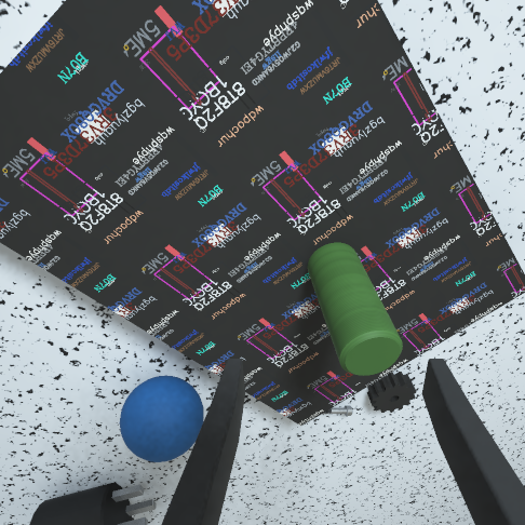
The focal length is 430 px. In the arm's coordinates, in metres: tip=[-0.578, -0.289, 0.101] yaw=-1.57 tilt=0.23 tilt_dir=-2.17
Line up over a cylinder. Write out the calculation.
Cylinder: at (353, 311)
Spot straight below the gripper: (292, 249)
Gap right in the image ~ 0.012 m
Gap up in the image ~ 0.001 m
Image right, in the arm's axes = (cos(yaw), sin(yaw)) = (cos(-1.57), sin(-1.57)) = (0.001, -1.000)
Image up, in the arm's axes = (-sin(yaw), cos(yaw)) = (1.000, 0.001)
Move = gap right * image right + gap up * image up = 0.012 * (0.001, -1.000) + 0.001 * (1.000, 0.001) = (0.001, -0.012) m
New position = tip + move = (-0.578, -0.289) + (0.001, -0.012) = (-0.577, -0.301) m
Length of the move = sqrt(0.001**2 + (-0.012)**2) = 0.012 m
Lined up already (within 0.02 m)? 0.012 < 0.02, so yes
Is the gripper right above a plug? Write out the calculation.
Plug: at (88, 524)
Spot straight below the gripper: (292, 249)
Gap right in the image ~ -0.126 m
Gap up in the image ~ -0.178 m
Image right, in the arm's axes = (cos(yaw), sin(yaw)) = (cos(-1.57), sin(-1.57)) = (0.001, -1.000)
Image up, in the arm's axes = (-sin(yaw), cos(yaw)) = (1.000, 0.001)
Move = gap right * image right + gap up * image up = -0.126 * (0.001, -1.000) + (-0.178) * (1.000, 0.001) = (-0.178, 0.126) m
New position = tip + move = (-0.578, -0.289) + (-0.178, 0.126) = (-0.756, -0.163) m
Length of the move = sqrt((-0.178)**2 + 0.126**2) = 0.218 m
Lined up (within 0.02 m)? 0.218 >= 0.02, so no
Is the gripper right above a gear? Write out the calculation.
Gear: at (391, 392)
Spot straight below the gripper: (292, 249)
Gap right in the image ~ 0.063 m
Gap up in the image ~ -0.127 m
Image right, in the arm's axes = (cos(yaw), sin(yaw)) = (cos(-1.57), sin(-1.57)) = (0.001, -1.000)
Image up, in the arm's axes = (-sin(yaw), cos(yaw)) = (1.000, 0.001)
Move = gap right * image right + gap up * image up = 0.063 * (0.001, -1.000) + (-0.127) * (1.000, 0.001) = (-0.127, -0.063) m
New position = tip + move = (-0.578, -0.289) + (-0.127, -0.063) = (-0.705, -0.352) m
Length of the move = sqrt((-0.127)**2 + (-0.063)**2) = 0.142 m
Lined up (within 0.02 m)? 0.142 >= 0.02, so no
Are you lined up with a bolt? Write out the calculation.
Bolt: at (340, 411)
Spot straight below the gripper: (292, 249)
Gap right in the image ~ 0.033 m
Gap up in the image ~ -0.146 m
Image right, in the arm's axes = (cos(yaw), sin(yaw)) = (cos(-1.57), sin(-1.57)) = (0.001, -1.000)
Image up, in the arm's axes = (-sin(yaw), cos(yaw)) = (1.000, 0.001)
Move = gap right * image right + gap up * image up = 0.033 * (0.001, -1.000) + (-0.146) * (1.000, 0.001) = (-0.146, -0.033) m
New position = tip + move = (-0.578, -0.289) + (-0.146, -0.033) = (-0.724, -0.322) m
Length of the move = sqrt((-0.146)**2 + (-0.033)**2) = 0.150 m
Lined up (within 0.02 m)? 0.150 >= 0.02, so no
